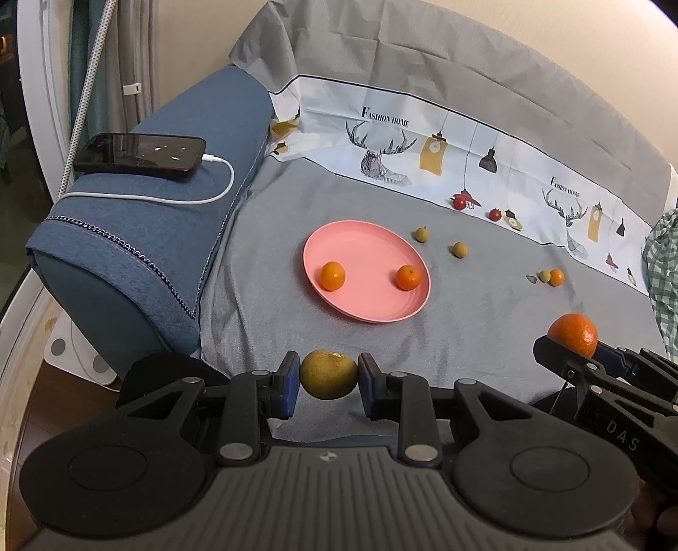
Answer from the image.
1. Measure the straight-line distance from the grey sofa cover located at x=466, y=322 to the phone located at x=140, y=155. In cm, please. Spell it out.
fifty-one centimetres
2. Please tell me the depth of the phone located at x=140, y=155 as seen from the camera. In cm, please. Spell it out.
twenty-nine centimetres
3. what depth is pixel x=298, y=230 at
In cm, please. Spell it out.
fifty-one centimetres
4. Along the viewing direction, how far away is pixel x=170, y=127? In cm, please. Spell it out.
thirty-seven centimetres
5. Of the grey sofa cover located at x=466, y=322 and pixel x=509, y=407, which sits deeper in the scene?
the grey sofa cover located at x=466, y=322
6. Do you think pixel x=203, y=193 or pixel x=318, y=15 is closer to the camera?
pixel x=203, y=193
